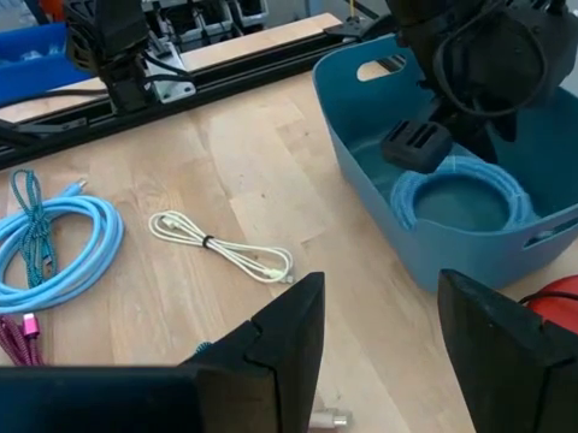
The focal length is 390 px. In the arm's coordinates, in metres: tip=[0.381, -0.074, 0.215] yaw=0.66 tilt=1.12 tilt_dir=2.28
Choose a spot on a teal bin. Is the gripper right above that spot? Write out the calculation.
Teal bin: pixel (461, 260)
Where the gripper would land: below the image
Gap right in the image: about 0.059 m
Gap up in the image: about 0.106 m
Image right, in the arm's axes = (cos(yaw), sin(yaw)) = (cos(0.66), sin(0.66)) = (0.790, 0.613)
Image up, in the arm's axes = (-sin(yaw), cos(yaw)) = (-0.613, 0.790)
Move = gap right * image right + gap up * image up = 0.059 * (0.790, 0.613) + 0.106 * (-0.613, 0.790) = (-0.018, 0.120) m
New position = tip + move = (0.381, -0.074) + (-0.018, 0.120) = (0.363, 0.046) m
Length of the move = sqrt((-0.018)^2 + 0.120^2) = 0.121 m
Lined up (within 0.02 m)? 0.121 >= 0.02, so no
